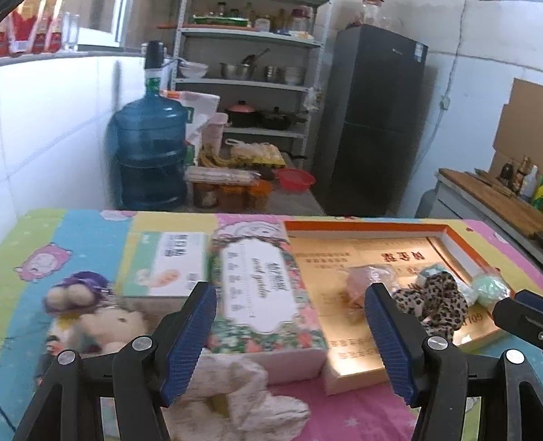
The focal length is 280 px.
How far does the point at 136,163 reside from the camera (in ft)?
2.865

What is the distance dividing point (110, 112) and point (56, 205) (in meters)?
0.428

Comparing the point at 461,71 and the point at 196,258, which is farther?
the point at 461,71

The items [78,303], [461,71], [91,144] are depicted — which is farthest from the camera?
[461,71]

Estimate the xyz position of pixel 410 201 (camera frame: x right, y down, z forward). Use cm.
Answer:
(115.8, -15.5, 214.2)

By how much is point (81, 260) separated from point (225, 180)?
732 mm

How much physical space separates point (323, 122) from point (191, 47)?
4.025ft

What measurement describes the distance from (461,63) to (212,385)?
223.4 cm

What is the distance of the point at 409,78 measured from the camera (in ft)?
5.376

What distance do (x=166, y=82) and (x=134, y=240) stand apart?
5.374 ft

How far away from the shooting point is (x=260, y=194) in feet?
3.364

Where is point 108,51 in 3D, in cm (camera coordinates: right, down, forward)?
(-53.6, -53.1, 66.3)

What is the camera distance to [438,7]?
1.487 metres

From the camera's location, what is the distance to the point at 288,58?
196.9 cm

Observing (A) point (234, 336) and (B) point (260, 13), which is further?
(B) point (260, 13)

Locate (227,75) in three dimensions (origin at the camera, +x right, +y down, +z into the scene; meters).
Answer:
(-0.329, -1.026, 1.798)

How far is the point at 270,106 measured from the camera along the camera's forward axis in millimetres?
2141

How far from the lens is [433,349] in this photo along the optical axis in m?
0.066

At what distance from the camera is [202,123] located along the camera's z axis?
4.096 ft

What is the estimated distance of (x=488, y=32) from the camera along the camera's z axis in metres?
1.107

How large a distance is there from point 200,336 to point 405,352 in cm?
7.1

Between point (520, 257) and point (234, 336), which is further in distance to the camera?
point (520, 257)

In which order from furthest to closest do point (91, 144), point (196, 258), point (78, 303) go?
point (91, 144), point (196, 258), point (78, 303)
